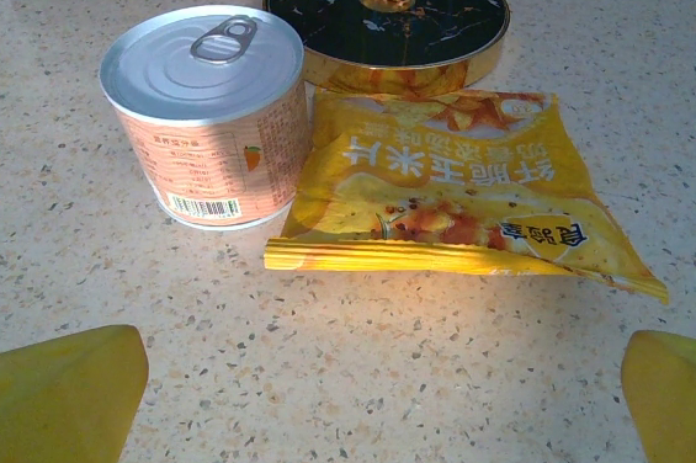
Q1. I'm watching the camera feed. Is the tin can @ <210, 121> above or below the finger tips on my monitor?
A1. The tin can @ <210, 121> appears above the finger tips in the picture.

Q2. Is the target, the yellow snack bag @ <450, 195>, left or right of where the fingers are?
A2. My answer: right.

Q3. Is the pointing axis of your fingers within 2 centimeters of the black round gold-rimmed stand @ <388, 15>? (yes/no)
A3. no

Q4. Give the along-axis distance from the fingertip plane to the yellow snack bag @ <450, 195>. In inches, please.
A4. The yellow snack bag @ <450, 195>: 3.8 inches.

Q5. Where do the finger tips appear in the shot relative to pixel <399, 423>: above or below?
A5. In the shot, the finger tips are above pixel <399, 423>.

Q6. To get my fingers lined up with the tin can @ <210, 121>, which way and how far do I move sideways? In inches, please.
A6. About 2.3 inches to the left, I think.

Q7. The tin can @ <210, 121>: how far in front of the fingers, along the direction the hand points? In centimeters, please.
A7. Roughly 8.3 centimeters ahead of the tips.

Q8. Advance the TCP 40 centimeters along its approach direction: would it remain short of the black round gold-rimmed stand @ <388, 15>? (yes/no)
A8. no

